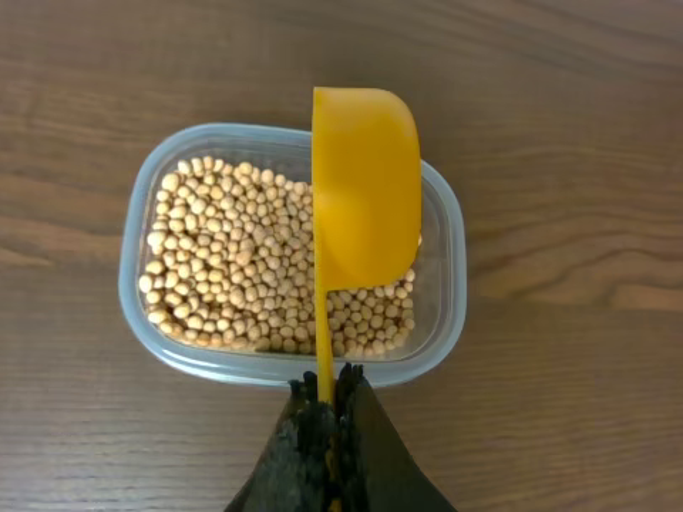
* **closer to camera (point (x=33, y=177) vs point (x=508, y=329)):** point (x=33, y=177)
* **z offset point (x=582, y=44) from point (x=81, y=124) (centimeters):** 12.7
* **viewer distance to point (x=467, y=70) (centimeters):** 36.1
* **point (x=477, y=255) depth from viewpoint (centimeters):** 32.1
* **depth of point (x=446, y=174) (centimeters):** 33.1
